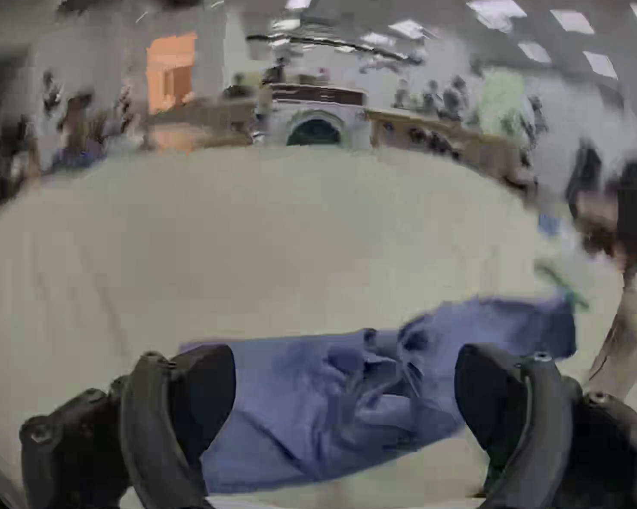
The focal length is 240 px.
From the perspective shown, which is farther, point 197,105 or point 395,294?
point 197,105

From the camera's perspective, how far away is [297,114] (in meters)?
1.24

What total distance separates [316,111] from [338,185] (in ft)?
3.00

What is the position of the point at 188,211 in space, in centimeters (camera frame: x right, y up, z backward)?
(-24.9, 7.6, -42.3)

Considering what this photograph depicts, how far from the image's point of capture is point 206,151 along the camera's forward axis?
0.82 m

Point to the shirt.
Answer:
[330,400]

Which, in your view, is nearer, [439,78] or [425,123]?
[425,123]

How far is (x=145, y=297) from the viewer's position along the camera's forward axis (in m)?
0.25

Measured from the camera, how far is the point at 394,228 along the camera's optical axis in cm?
45.0

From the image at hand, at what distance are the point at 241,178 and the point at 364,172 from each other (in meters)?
0.37

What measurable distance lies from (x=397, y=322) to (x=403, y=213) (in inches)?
12.20

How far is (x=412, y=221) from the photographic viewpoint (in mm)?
482

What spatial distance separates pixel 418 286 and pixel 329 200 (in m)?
0.28

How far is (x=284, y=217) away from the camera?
0.44m

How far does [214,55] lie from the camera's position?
13.311 feet

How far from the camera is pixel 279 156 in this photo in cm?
80.5

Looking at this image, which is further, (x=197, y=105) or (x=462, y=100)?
(x=462, y=100)

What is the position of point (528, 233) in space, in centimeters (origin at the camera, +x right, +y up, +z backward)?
(60.0, 4.6, -52.7)
